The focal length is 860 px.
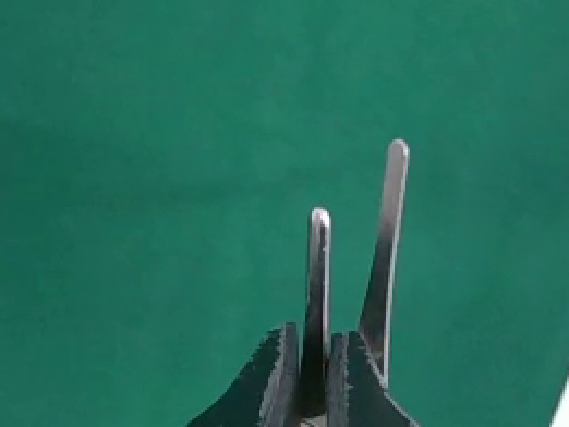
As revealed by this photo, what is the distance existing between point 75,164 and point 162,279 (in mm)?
61

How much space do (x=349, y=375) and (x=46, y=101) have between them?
205mm

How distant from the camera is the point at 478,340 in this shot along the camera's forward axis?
46.7 cm

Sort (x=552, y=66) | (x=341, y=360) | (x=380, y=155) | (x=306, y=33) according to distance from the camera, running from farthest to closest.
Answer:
(x=552, y=66) > (x=380, y=155) > (x=306, y=33) > (x=341, y=360)

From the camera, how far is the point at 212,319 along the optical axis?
1.181 ft

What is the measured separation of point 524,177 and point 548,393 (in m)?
0.16

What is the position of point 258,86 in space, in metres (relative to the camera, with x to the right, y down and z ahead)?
(-0.010, -0.049, 0.335)

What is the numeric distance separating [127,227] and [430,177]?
0.15 meters

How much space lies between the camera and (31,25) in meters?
0.28

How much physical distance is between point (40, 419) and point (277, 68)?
162mm

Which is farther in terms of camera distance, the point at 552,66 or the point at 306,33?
the point at 552,66

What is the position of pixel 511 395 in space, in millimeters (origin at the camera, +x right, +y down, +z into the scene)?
(137, 110, 505)

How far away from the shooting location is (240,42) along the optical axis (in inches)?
12.76

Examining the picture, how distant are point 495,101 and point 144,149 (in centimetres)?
18.2

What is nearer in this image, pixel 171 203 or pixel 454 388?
pixel 171 203

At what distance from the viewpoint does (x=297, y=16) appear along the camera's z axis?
33.4 cm

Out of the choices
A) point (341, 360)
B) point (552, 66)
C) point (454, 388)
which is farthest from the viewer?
point (454, 388)

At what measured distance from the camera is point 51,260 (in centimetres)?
31.1

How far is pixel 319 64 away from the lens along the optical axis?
0.35 meters

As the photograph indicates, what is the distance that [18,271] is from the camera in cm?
30.6

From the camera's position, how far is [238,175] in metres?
0.34

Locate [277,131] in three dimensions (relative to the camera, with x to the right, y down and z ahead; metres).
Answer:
(-0.002, -0.032, 0.347)
